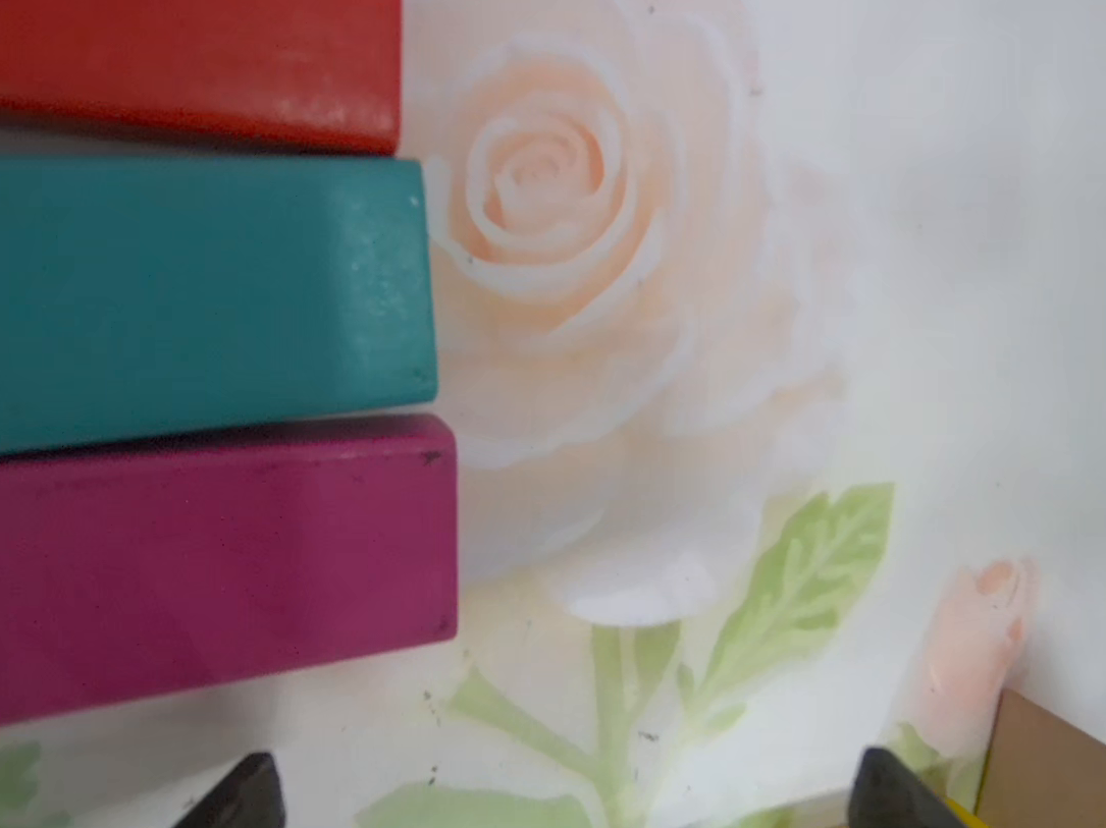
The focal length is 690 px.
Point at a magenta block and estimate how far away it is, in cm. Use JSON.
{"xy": [103, 576], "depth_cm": 8.0}
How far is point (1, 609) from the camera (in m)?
0.08
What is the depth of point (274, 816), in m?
0.09
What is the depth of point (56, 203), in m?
0.07
